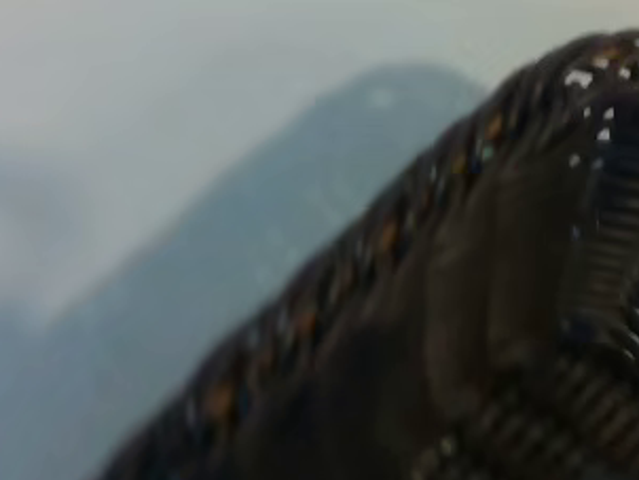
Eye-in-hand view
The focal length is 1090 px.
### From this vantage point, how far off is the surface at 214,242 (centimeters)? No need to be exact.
It's roughly 31 cm from the lens.

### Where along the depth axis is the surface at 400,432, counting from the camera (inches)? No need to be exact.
Its depth is about 11 in.

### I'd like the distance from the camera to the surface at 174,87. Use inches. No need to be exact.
About 13 in.

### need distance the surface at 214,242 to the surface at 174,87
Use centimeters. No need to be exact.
Estimated: 5 cm.

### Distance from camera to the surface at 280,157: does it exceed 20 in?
No

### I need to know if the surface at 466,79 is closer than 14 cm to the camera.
No

